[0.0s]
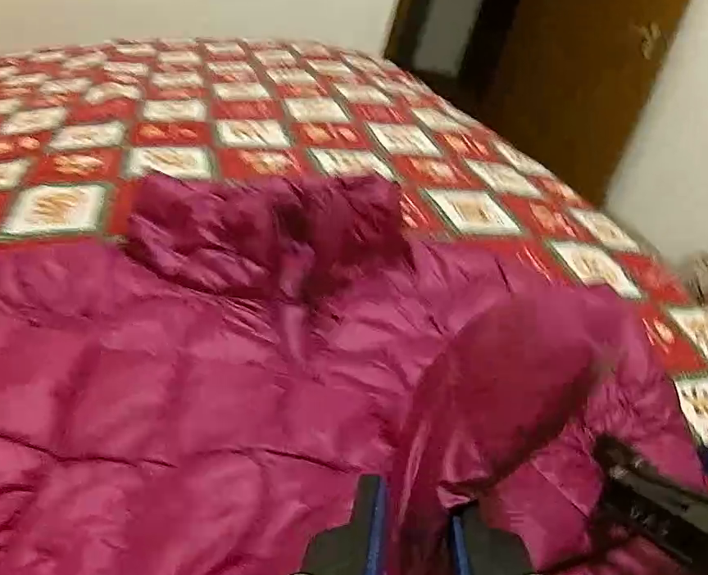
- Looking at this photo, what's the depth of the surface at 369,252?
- about 30.9 cm
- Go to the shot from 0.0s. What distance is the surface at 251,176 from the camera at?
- about 43.9 cm
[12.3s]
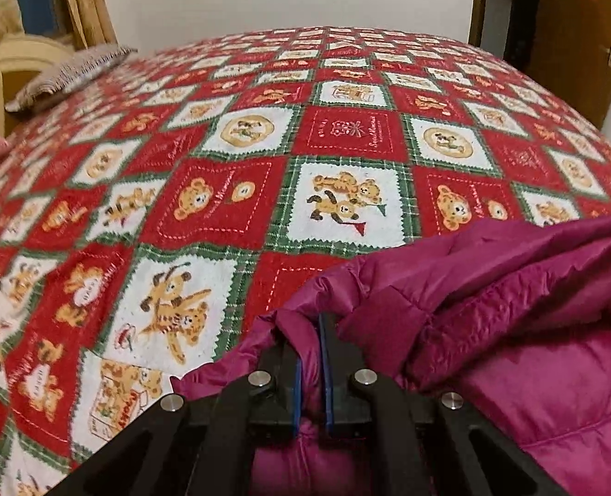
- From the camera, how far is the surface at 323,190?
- about 18.6 cm
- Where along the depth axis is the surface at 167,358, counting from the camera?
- about 11.8 cm
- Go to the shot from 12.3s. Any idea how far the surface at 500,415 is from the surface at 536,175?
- about 24.0 cm
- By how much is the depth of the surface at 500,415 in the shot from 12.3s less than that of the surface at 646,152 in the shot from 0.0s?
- 173.3 cm
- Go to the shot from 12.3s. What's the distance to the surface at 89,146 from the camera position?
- about 28.2 cm
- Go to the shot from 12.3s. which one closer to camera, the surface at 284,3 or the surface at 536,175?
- the surface at 536,175
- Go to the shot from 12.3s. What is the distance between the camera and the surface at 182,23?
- about 128.0 cm
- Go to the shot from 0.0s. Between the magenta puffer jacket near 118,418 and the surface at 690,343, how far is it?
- about 42.6 cm
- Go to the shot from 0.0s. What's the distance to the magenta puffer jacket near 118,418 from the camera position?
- about 19.3 cm
